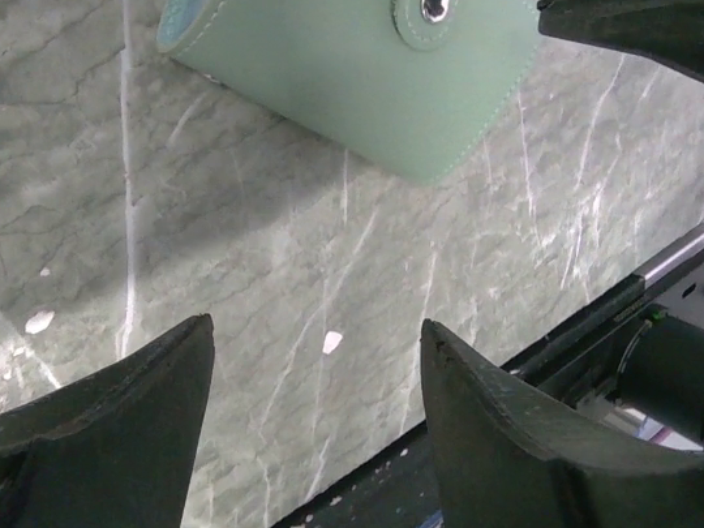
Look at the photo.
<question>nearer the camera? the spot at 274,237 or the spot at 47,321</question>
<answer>the spot at 47,321</answer>
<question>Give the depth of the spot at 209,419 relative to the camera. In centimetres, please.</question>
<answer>21cm</answer>
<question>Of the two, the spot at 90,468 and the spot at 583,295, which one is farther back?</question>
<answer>the spot at 583,295</answer>
